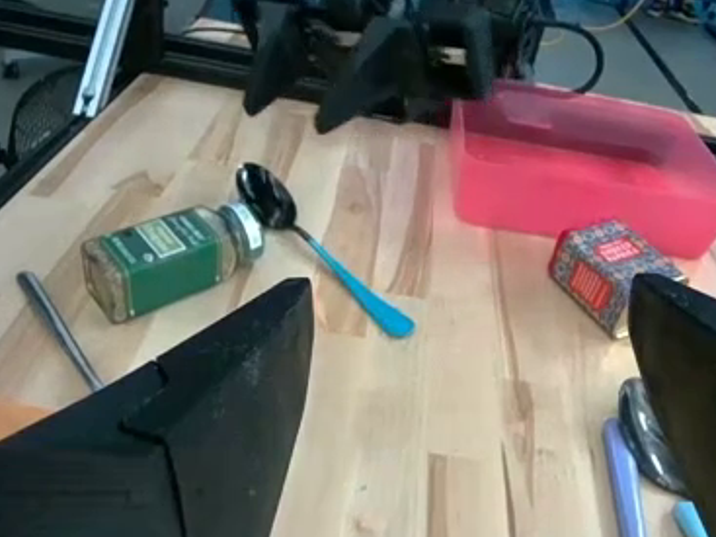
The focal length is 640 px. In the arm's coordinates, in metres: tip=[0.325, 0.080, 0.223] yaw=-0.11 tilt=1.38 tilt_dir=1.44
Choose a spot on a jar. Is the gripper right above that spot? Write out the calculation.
Jar: at (166, 264)
Going straight down, the gripper lands: below the image
Gap right in the image ~ -0.147 m
Gap up in the image ~ 0.226 m
Image right, in the arm's axes = (cos(yaw), sin(yaw)) = (cos(-0.11), sin(-0.11)) = (0.994, -0.110)
Image up, in the arm's axes = (-sin(yaw), cos(yaw)) = (0.110, 0.994)
Move = gap right * image right + gap up * image up = -0.147 * (0.994, -0.110) + 0.226 * (0.110, 0.994) = (-0.121, 0.241) m
Target = tip + move = (0.325, 0.080) + (-0.121, 0.241) = (0.204, 0.321) m
Length of the move = sqrt((-0.121)**2 + 0.241**2) = 0.270 m
Lined up (within 0.02 m)? 0.270 >= 0.02, so no
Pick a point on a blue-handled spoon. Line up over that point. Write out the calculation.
Blue-handled spoon: at (322, 254)
Going straight down, the gripper lands: below the image
Gap right in the image ~ -0.059 m
Gap up in the image ~ 0.299 m
Image right, in the arm's axes = (cos(yaw), sin(yaw)) = (cos(-0.11), sin(-0.11)) = (0.994, -0.110)
Image up, in the arm's axes = (-sin(yaw), cos(yaw)) = (0.110, 0.994)
Move = gap right * image right + gap up * image up = -0.059 * (0.994, -0.110) + 0.299 * (0.110, 0.994) = (-0.026, 0.304) m
Target = tip + move = (0.325, 0.080) + (-0.026, 0.304) = (0.299, 0.384) m
Length of the move = sqrt((-0.026)**2 + 0.304**2) = 0.305 m
Already lined up (within 0.02 m)? 0.305 >= 0.02, so no
